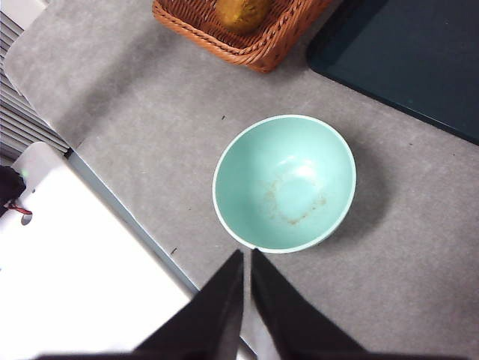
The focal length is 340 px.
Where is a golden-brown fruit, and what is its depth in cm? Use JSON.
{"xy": [242, 11], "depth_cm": 37.7}
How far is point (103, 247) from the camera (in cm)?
38.1
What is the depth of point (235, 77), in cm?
40.3
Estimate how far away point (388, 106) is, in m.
0.32
